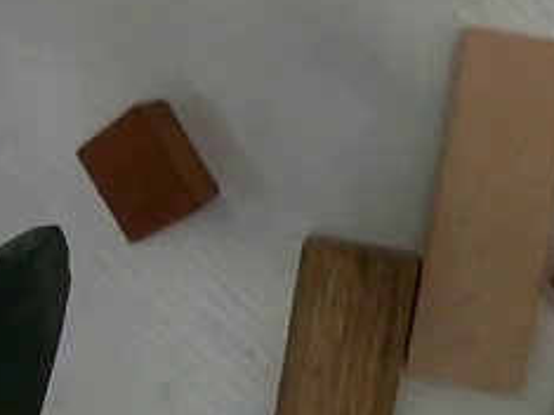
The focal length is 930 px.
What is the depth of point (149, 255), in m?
0.25
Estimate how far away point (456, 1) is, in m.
0.24
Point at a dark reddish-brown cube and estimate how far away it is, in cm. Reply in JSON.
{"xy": [147, 170], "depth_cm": 23.0}
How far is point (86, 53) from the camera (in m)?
0.24
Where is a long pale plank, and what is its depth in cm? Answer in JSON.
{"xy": [498, 208], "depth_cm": 22.8}
